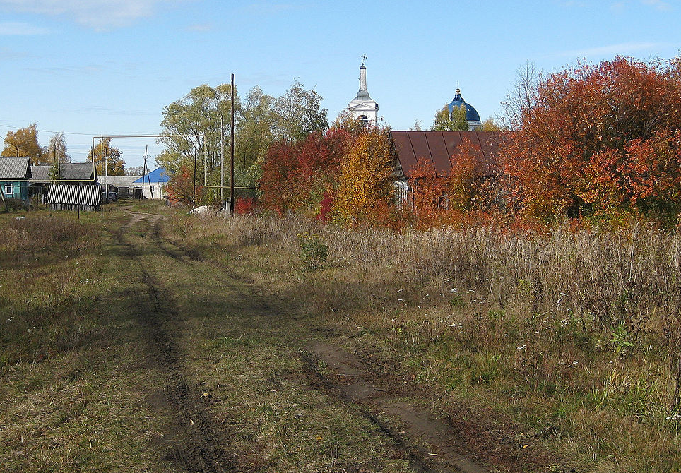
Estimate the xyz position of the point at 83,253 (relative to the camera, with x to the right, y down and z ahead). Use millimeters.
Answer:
(-8660, 589, 22733)

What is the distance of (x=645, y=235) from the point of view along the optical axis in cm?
1212

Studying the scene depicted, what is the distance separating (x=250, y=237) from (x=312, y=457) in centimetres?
1903

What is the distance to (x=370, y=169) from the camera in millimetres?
26191

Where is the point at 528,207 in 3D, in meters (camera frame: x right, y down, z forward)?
(5.66, -0.91, 21.70)

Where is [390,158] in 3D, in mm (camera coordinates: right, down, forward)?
(1983, -3180, 28160)

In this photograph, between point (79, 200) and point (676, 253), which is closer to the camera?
point (676, 253)

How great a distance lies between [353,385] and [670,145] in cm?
1624

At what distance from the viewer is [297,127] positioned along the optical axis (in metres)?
53.7

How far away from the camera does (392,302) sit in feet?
40.0

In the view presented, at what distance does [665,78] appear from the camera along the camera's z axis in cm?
2190

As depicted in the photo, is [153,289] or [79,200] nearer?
[153,289]

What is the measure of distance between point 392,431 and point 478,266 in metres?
6.98

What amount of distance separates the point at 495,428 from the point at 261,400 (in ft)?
7.54

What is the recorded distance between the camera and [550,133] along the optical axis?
21.3 metres

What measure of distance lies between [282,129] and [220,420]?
160 ft

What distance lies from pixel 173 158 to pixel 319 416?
216 ft

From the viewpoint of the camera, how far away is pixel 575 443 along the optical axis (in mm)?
5989

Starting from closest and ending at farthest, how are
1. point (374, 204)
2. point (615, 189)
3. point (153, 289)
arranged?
point (153, 289) → point (615, 189) → point (374, 204)

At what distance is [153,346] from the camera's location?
9.42 metres

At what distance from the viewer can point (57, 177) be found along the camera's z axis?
6856 cm

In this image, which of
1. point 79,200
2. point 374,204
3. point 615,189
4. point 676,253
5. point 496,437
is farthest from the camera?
point 79,200

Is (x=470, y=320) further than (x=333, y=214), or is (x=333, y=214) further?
(x=333, y=214)
